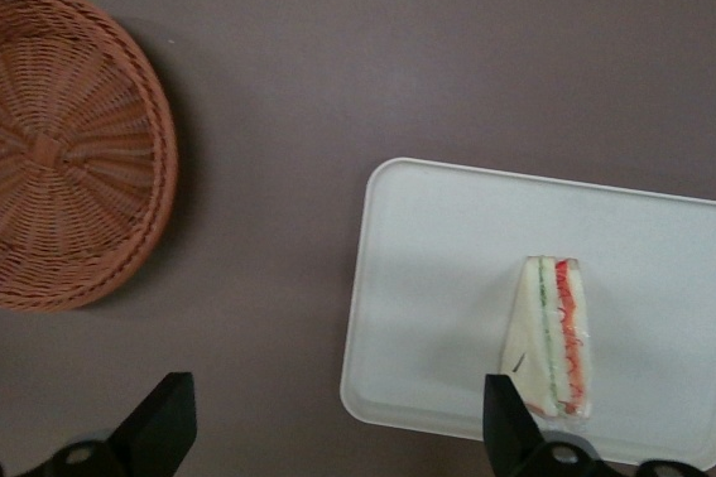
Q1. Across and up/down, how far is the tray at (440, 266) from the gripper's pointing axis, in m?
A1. 0.072 m right; 0.041 m down

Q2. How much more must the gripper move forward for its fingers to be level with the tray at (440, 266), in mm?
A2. 305 mm

